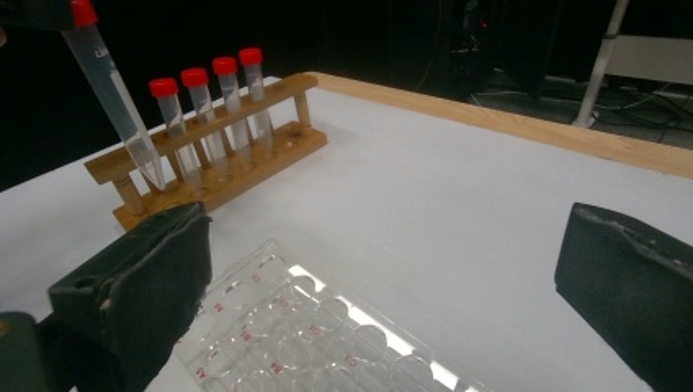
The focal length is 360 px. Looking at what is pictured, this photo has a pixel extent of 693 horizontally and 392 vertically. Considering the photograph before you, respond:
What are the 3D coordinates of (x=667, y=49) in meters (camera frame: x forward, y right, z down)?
(1.267, 1.152, -0.523)

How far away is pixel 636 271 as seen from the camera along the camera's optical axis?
0.067m

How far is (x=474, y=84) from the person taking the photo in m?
1.931

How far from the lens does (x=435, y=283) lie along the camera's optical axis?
0.269 m

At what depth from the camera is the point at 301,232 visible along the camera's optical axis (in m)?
0.328

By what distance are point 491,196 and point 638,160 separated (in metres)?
0.197

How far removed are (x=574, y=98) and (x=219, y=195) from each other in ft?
6.543

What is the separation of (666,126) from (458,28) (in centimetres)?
99.9

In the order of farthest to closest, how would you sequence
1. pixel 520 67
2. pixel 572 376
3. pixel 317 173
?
1. pixel 520 67
2. pixel 317 173
3. pixel 572 376

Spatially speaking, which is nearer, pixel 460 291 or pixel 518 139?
pixel 460 291

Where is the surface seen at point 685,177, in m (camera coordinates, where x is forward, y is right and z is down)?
(0.361, 0.347, -0.019)

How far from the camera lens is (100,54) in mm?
194

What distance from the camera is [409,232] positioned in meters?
0.314

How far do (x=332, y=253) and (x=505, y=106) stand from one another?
1791 mm

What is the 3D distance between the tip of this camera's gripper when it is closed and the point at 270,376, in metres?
0.095

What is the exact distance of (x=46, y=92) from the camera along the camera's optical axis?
2.806 ft

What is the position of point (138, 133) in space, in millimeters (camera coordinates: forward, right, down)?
(231, -136, -41)

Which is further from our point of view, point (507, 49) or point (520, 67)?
point (507, 49)

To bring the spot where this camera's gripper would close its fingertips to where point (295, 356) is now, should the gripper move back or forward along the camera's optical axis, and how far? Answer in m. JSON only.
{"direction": "forward", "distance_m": 0.049}

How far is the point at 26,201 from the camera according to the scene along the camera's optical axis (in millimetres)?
418

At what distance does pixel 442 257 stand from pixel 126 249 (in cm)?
25.6

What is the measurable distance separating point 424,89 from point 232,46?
844 millimetres

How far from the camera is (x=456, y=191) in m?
0.351

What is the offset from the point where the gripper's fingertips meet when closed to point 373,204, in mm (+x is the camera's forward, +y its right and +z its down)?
(236, 18, 3)

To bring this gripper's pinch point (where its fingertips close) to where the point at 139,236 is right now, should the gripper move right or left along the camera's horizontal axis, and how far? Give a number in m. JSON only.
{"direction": "left", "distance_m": 0.049}

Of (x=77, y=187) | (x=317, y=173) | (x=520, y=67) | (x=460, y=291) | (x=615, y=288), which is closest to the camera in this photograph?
(x=615, y=288)

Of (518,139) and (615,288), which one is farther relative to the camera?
(518,139)
